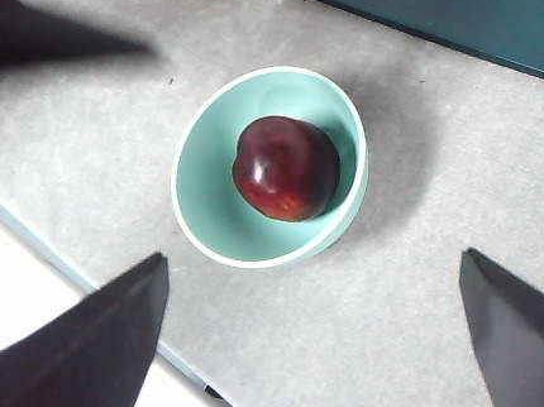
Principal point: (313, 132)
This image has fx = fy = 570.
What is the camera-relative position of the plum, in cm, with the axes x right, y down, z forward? [-1.6, 1.9, 31.4]
